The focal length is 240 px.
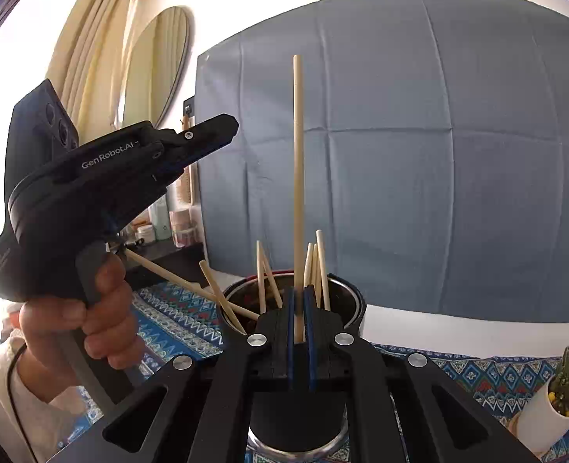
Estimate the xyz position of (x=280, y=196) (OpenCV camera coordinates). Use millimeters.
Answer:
(-8, -66, 458)

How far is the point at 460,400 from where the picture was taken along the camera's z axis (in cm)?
4.1

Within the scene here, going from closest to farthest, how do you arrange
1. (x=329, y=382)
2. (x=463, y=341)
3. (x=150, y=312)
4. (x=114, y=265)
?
(x=329, y=382) < (x=114, y=265) < (x=463, y=341) < (x=150, y=312)

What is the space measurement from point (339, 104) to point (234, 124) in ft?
0.898

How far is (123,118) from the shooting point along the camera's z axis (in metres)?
0.814

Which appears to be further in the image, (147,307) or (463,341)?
(147,307)

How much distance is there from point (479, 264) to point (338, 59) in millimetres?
410

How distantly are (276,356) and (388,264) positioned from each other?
340 mm

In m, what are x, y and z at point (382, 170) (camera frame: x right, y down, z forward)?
(0.150, -0.095, 0.339)

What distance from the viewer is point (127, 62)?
2.538 feet

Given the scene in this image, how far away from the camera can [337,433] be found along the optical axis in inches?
6.22

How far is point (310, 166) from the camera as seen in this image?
1.340 ft

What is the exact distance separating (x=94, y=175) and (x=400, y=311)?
17.37 inches

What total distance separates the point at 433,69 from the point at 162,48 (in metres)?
1.008

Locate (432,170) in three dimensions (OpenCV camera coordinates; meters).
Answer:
(0.215, -0.090, 0.295)

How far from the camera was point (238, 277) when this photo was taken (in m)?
0.584

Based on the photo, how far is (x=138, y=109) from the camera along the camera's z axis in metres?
0.814

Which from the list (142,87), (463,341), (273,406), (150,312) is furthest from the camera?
(142,87)

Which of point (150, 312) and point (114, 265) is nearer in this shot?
point (114, 265)

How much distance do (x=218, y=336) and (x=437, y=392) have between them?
0.360 m

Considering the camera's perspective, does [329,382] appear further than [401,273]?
No

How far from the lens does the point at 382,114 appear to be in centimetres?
31.7

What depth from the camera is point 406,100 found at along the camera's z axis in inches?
11.41
